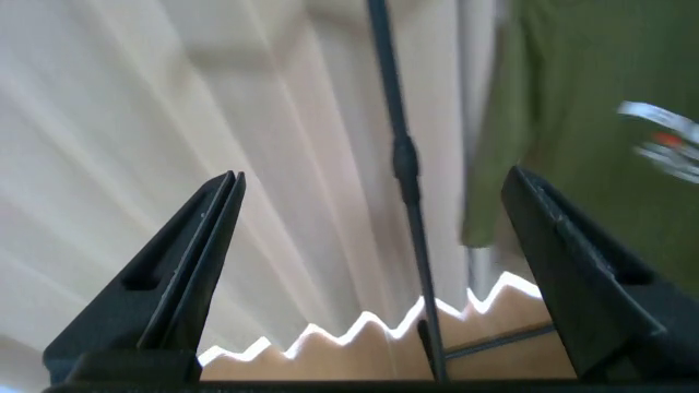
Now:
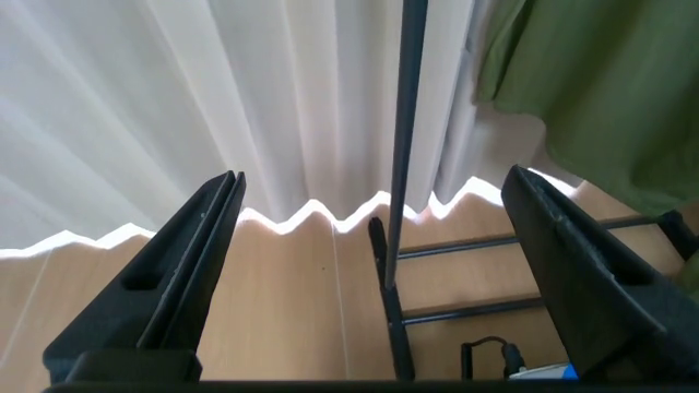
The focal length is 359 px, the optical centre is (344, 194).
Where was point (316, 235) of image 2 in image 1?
[372, 343]
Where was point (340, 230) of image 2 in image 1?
[394, 336]
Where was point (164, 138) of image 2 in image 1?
[246, 287]
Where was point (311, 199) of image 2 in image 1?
[364, 311]
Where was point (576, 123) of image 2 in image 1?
hidden
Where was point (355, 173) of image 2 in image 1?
[398, 287]
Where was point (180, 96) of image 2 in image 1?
[257, 257]
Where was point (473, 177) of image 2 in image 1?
[505, 272]
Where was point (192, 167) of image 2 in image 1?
[267, 303]
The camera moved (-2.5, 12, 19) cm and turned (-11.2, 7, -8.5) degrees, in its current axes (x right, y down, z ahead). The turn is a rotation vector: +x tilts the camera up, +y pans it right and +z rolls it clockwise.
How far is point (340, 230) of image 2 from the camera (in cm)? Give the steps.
Match in image 1: (394, 336)
Lens distortion: small
With the camera's turn undone = (394, 336) rotated by (11.2, -7, 8.5) degrees = (333, 262)
Shift in y = 262 - 230 = 32 px
Pixels from centre = 262 - 194 = 68 px
Depth = (focal length * move down - pixels from centre * move ahead) / shift = (359 * 12 - 68 * 19) / 32 = (4308 - 1292) / 32 = 3016 / 32 = 94.2 cm
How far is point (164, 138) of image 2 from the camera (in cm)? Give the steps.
Match in image 1: (246, 287)
Lens distortion: small
With the camera's turn undone = (246, 287) rotated by (11.2, -7, 8.5) degrees = (193, 199)
Shift in y = 199 - 138 = 61 px
Pixels from centre = 199 - 194 = 5 px
Depth = (focal length * move down - pixels from centre * move ahead) / shift = (359 * 12 - 5 * 19) / 61 = (4308 - 95) / 61 = 4213 / 61 = 69.1 cm
